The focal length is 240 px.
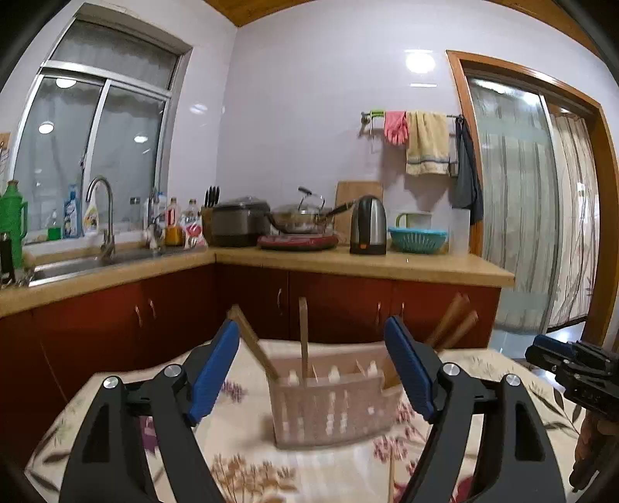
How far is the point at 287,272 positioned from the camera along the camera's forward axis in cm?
83.7

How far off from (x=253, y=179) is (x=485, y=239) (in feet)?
5.161

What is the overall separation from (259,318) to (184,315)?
30.5 centimetres

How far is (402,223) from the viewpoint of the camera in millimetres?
1007

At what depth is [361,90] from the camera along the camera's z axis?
3.716ft

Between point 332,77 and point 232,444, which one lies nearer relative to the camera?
point 232,444

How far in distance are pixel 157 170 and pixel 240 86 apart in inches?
36.24

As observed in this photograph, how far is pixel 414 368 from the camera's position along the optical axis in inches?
3.07

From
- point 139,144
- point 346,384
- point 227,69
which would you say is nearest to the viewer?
point 346,384

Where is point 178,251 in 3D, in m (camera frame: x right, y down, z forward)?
(-0.587, -0.039, 0.933)

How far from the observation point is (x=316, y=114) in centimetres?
126.5

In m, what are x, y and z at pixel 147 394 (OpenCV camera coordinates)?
(-0.061, 0.050, 0.062)

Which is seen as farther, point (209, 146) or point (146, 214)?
point (209, 146)

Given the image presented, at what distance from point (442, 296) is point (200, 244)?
3.601 ft

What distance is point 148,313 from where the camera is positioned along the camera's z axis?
2.113 ft

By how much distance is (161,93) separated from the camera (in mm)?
1079

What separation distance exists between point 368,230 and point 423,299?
0.325 metres

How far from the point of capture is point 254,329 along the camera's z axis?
0.945m

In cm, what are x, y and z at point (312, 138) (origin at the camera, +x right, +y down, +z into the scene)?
(0.5, -73.8, 130.3)

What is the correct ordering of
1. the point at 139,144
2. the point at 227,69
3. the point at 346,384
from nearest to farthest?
the point at 346,384 → the point at 139,144 → the point at 227,69

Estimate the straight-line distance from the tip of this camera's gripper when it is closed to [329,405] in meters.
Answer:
0.185

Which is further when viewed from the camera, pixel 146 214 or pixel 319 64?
pixel 319 64

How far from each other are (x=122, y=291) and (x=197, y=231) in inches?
25.07

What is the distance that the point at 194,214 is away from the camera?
3.878 ft

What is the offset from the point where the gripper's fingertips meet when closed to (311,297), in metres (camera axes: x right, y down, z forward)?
(0.000, 0.093, 0.682)

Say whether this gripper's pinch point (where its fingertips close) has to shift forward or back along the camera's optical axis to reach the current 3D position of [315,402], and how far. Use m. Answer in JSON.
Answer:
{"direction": "forward", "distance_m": 0.114}

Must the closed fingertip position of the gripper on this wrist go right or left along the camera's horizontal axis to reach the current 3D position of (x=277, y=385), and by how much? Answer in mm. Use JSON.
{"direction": "left", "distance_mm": 37}
